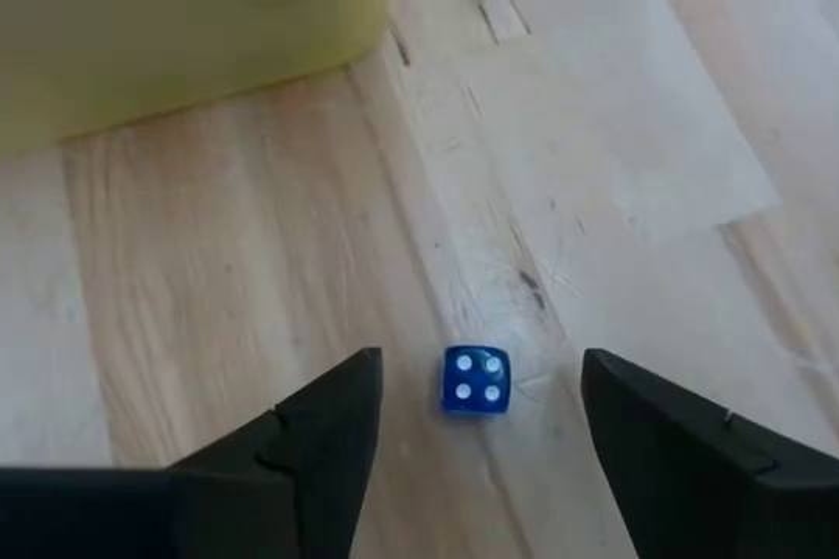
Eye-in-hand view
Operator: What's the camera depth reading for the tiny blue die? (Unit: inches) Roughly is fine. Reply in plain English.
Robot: The tiny blue die sits about 4 in away.
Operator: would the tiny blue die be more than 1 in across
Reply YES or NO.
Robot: NO.
